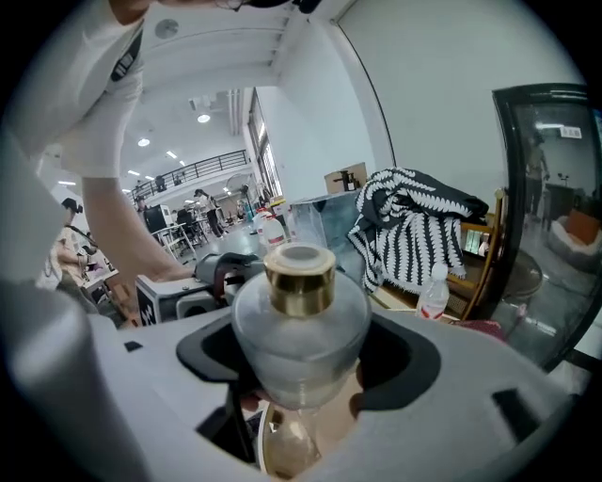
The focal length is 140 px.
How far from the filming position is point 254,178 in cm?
622.1

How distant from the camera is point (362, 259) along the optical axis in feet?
3.319

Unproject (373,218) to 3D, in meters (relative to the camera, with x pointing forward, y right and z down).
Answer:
(0.655, 0.352, -0.091)

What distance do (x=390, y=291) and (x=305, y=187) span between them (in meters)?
1.796

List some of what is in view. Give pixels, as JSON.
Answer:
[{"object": "gold collar", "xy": [299, 278]}]

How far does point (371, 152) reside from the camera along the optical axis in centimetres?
90.8

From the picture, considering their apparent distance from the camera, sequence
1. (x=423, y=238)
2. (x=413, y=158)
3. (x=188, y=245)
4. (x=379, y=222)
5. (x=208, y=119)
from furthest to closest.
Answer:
(x=208, y=119) > (x=188, y=245) > (x=413, y=158) > (x=379, y=222) > (x=423, y=238)

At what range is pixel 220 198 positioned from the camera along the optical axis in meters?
5.995

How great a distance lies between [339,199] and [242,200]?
5.706 metres

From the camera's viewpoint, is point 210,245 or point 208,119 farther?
point 208,119

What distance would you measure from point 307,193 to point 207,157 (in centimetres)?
664.1

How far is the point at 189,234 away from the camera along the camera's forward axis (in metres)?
3.301

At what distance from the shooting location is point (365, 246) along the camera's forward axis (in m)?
0.939

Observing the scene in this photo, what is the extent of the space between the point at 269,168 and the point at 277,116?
2.734m

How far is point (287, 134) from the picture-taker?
1997 millimetres

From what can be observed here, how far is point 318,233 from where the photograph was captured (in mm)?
922

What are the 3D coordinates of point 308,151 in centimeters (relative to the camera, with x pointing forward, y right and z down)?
(166.6, 7.4, -110.6)

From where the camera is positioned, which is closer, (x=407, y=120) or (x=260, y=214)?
(x=407, y=120)
